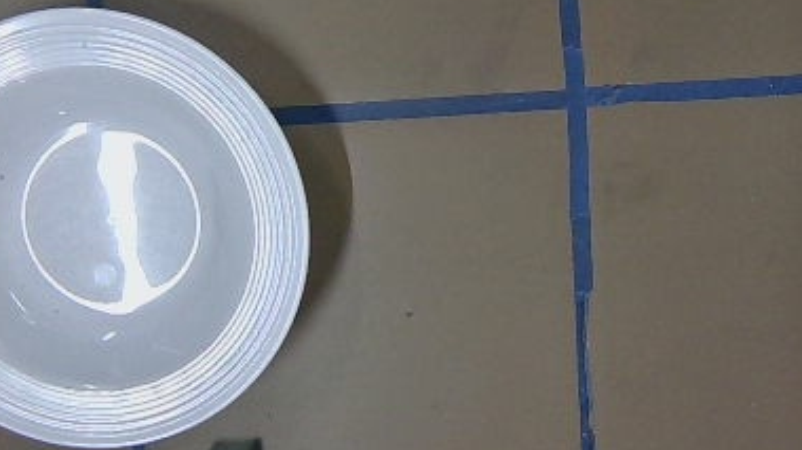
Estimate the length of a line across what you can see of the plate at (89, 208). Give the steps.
Physical size ≈ 22.4 cm
Edges: (88, 11), (88, 446)
Apparent size = 446 − 11 = 435 px
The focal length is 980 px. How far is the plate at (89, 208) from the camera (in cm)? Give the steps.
Distance from the camera = focal length × physical size ÷ apparent size = 980 × 22.4 ÷ 435 = 50.5 cm
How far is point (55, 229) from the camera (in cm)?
51.7
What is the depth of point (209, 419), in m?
0.536
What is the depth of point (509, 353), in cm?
52.6
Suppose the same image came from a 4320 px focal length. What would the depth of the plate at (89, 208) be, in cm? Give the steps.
Distance from the camera = focal length × physical size ÷ apparent size = 4320 × 22.4 ÷ 435 = 222.5 cm
